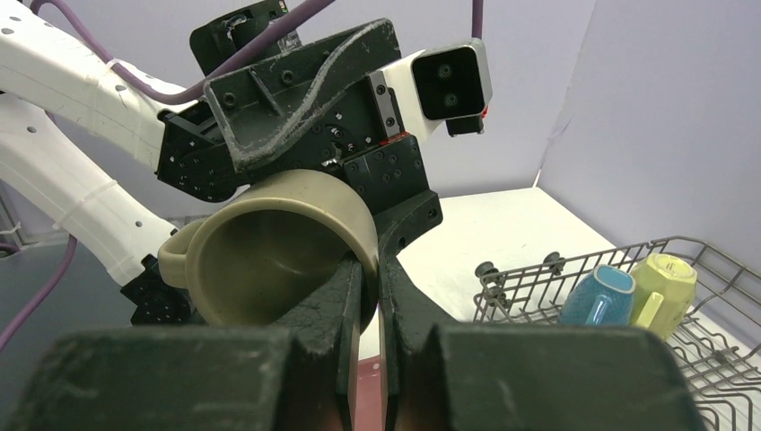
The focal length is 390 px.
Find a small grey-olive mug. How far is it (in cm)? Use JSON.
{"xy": [249, 258], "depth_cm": 15.5}
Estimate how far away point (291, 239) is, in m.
0.162
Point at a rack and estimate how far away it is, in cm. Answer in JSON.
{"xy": [725, 300], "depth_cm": 60.0}
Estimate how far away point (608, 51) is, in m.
0.744
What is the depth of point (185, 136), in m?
0.281
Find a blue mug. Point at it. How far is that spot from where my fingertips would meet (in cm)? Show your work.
Where the fingertips would meet: at (369, 262), depth ≈ 14.9 cm
Blue mug: at (598, 304), depth ≈ 48.5 cm
Forward = object depth - fingertip depth = 48.5 - 14.9 = 33.6 cm
Right of the fingertips ≈ 28.0 cm
Down from the fingertips ≈ 9.5 cm
Straight-line distance = sqrt(forward^2 + right^2 + down^2) = sqrt(33.6^2 + 28.0^2 + 9.5^2) = 44.8 cm
